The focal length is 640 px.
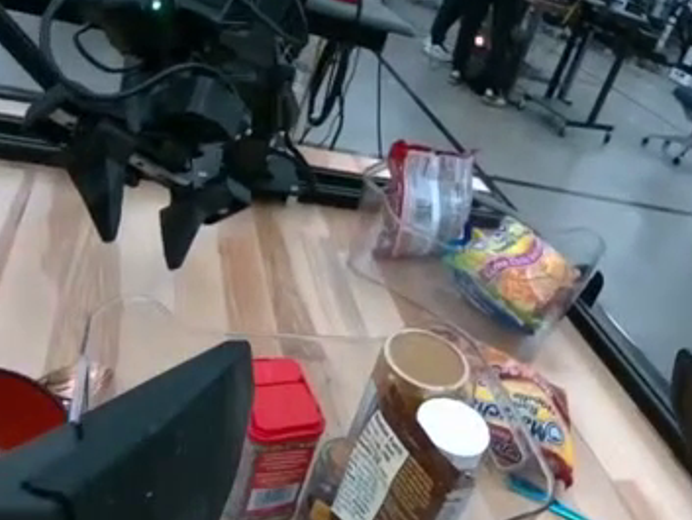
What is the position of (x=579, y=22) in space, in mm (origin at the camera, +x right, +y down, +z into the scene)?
(1912, -1942, 5050)

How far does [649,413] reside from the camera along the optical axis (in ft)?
2.015

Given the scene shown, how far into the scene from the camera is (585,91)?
5.526 meters

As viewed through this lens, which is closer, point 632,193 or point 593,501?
point 593,501

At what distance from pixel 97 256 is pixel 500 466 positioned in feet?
1.320

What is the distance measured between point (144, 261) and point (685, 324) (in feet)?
9.239

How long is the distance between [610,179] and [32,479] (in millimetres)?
4730

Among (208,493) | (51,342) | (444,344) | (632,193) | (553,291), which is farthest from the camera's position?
(632,193)

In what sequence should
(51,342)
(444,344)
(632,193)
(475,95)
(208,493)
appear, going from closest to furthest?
(208,493), (444,344), (51,342), (632,193), (475,95)

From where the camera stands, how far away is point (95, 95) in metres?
0.475

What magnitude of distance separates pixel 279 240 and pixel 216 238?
70mm

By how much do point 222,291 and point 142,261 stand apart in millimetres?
80

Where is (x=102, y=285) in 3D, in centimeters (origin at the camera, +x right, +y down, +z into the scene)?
(-20.8, 2.2, 57.1)

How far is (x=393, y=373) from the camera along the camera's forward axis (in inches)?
15.39

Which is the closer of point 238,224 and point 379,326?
point 379,326

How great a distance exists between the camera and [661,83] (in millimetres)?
5422

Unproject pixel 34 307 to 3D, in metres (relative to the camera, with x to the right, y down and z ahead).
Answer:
(-0.244, 0.037, 0.525)

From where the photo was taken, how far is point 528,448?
1.607 ft

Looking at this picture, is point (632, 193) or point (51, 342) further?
point (632, 193)

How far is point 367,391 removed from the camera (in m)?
0.422

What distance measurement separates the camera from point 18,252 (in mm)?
580

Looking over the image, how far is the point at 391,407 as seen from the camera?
0.368 metres

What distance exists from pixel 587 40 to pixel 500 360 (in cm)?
523.6
